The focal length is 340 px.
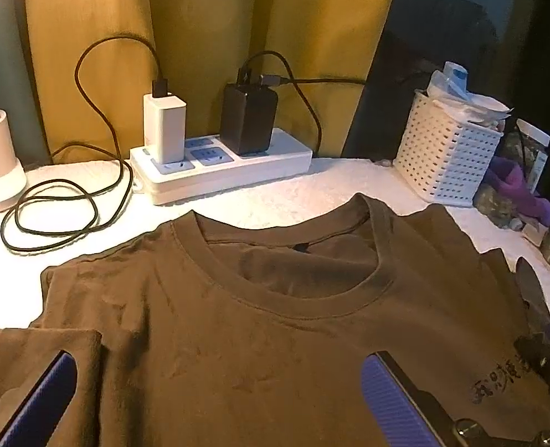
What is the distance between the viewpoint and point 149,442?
13.5 cm

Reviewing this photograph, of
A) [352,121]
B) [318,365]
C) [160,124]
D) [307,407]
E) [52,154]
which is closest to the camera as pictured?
[307,407]

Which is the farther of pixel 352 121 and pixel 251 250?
pixel 352 121

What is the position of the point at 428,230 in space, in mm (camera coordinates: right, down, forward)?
(153, 4, 313)

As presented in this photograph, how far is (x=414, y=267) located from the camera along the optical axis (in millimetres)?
283

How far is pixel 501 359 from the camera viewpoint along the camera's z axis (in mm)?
213

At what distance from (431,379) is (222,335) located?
147 mm

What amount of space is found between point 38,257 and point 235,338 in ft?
0.53

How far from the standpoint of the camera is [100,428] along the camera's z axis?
11.8 cm

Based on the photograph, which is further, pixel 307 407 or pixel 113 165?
pixel 113 165

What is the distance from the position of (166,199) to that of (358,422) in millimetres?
236

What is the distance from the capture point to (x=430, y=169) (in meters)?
0.38

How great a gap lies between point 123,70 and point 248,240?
19.4 cm

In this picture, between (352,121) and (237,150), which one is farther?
(352,121)

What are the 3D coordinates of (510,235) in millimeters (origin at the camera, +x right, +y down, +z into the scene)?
(330, 7, 390)

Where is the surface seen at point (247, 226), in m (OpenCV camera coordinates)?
(-0.024, 0.003, 0.294)

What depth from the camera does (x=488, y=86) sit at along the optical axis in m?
0.37

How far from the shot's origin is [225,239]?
0.862 feet

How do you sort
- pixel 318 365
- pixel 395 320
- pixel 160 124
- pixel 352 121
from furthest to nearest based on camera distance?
pixel 352 121 → pixel 160 124 → pixel 395 320 → pixel 318 365

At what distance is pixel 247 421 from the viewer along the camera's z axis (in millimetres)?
161

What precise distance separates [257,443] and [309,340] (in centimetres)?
7.7

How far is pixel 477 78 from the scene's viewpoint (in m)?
0.37

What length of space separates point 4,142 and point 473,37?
22.03 inches
